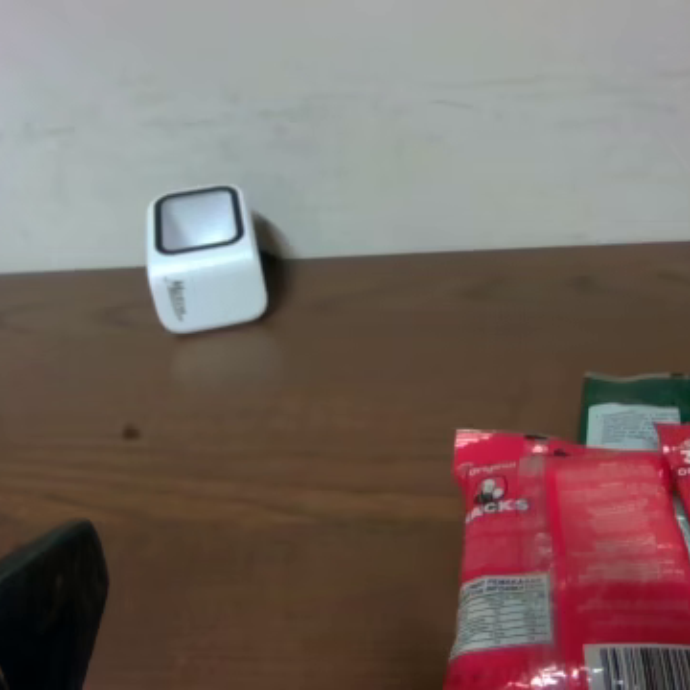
Does the white barcode scanner measure under 0.042 m across? Write 1 for yes and 0 for no. -> 0
Please say which way the white barcode scanner must be moved horizontally for it to be centred in this photo. -> right
